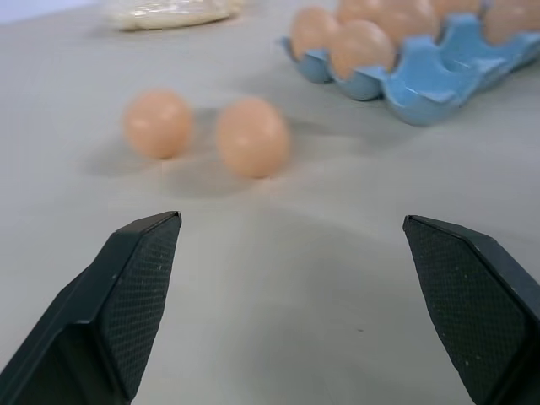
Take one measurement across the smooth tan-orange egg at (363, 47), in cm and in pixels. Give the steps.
Real span ≈ 3.7 cm
Edges: (329, 54), (391, 42)
Apparent span = √((391 − 329)² + (54 − 42)²) = 63 px
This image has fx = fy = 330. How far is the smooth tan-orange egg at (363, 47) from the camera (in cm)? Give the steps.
Depth = focal length × real span ÷ apparent span = 330 × 3.7 ÷ 63 = 19.4 cm
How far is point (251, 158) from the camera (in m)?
0.172
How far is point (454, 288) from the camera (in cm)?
7.6
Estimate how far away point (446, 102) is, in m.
0.192
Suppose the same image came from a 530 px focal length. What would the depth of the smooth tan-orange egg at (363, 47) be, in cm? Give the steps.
Depth = focal length × real span ÷ apparent span = 530 × 3.7 ÷ 63 = 31.1 cm
